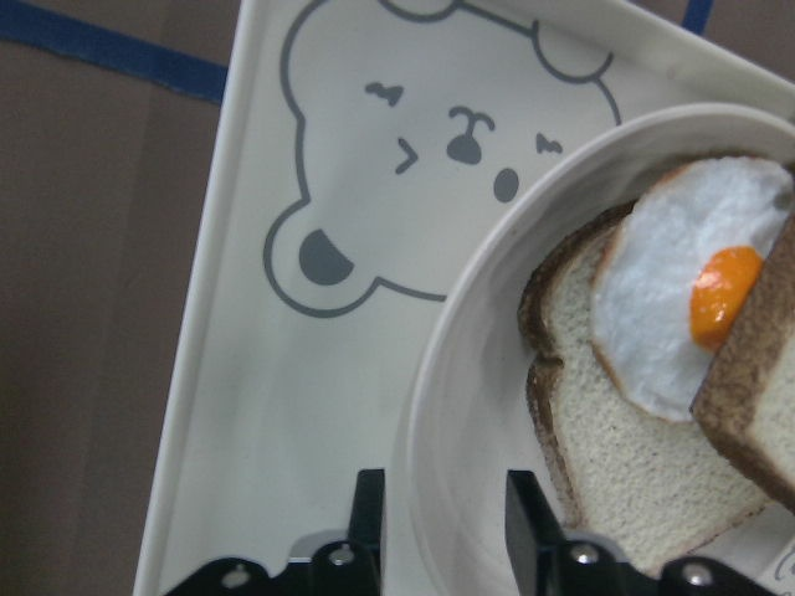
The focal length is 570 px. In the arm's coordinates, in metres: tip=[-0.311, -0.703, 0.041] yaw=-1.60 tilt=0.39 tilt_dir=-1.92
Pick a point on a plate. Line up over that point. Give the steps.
Plate: pixel (470, 425)
Spot straight below the gripper: (413, 466)
Gap right in the picture ≈ 0.021 m
Gap up in the picture ≈ 0.010 m
Picture right, in the arm's axes = (cos(yaw), sin(yaw)) = (cos(-1.60), sin(-1.60)) = (-0.029, -1.000)
Picture up, in the arm's axes = (-sin(yaw), cos(yaw)) = (1.000, -0.029)
Move = gap right × picture right + gap up × picture up = 0.021 × (-0.029, -1.000) + 0.010 × (1.000, -0.029) = (0.009, -0.021) m
New position = tip + move = (-0.311, -0.703) + (0.009, -0.021) = (-0.302, -0.724) m
Distance to move = √(0.009² + (-0.021)²) = 0.023 m
Lined up before the move (within 0.02 m)? 0.023 ≥ 0.02, so no
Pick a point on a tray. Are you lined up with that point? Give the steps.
Tray: pixel (385, 129)
Spot straight below the gripper: (413, 466)
Gap right in the picture ≈ -0.003 m
Gap up in the picture ≈ 0.104 m
Picture right, in the arm's axes = (cos(yaw), sin(yaw)) = (cos(-1.60), sin(-1.60)) = (-0.029, -1.000)
Picture up, in the arm's axes = (-sin(yaw), cos(yaw)) = (1.000, -0.029)
Move = gap right × picture right + gap up × picture up = -0.003 × (-0.029, -1.000) + 0.104 × (1.000, -0.029) = (0.104, 0.000) m
New position = tip + move = (-0.311, -0.703) + (0.104, 0.000) = (-0.207, -0.703) m
Distance to move = √(0.104² + 0.000²) = 0.104 m
Lined up (within 0.02 m)? 0.104 ≥ 0.02, so no
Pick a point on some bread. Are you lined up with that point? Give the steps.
Bread: pixel (641, 481)
Spot straight below the gripper: (413, 466)
Gap right in the picture ≈ 0.092 m
Gap up in the picture ≈ -0.023 m
Picture right, in the arm's axes = (cos(yaw), sin(yaw)) = (cos(-1.60), sin(-1.60)) = (-0.029, -1.000)
Picture up, in the arm's axes = (-sin(yaw), cos(yaw)) = (1.000, -0.029)
Move = gap right × picture right + gap up × picture up = 0.092 × (-0.029, -1.000) + (-0.023) × (1.000, -0.029) = (-0.026, -0.091) m
New position = tip + move = (-0.311, -0.703) + (-0.026, -0.091) = (-0.337, -0.794) m
Distance to move = √((-0.026)² + (-0.091)²) = 0.095 m
Lined up (within 0.02 m)? 0.095 ≥ 0.02, so no
